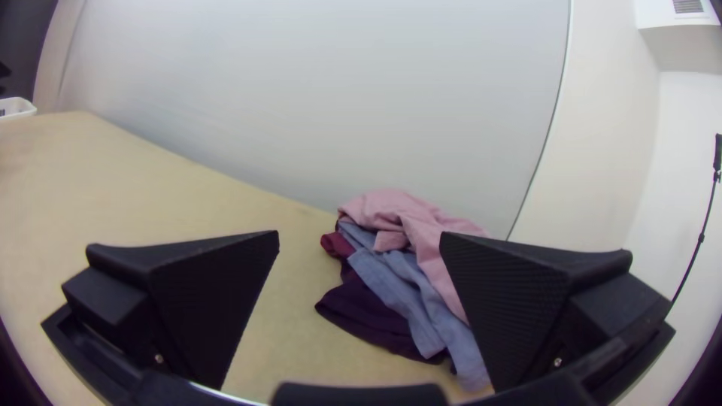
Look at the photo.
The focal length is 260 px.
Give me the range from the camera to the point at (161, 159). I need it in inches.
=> Its depth is about 18.3 inches.
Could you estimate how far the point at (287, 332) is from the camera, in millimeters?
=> Around 213 millimeters.
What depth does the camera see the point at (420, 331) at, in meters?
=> Maybe 0.228 meters.
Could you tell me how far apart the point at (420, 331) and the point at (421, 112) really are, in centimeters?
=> Close to 49.0 centimeters.
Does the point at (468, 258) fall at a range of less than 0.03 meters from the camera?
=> No.
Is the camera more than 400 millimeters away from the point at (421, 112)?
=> Yes.
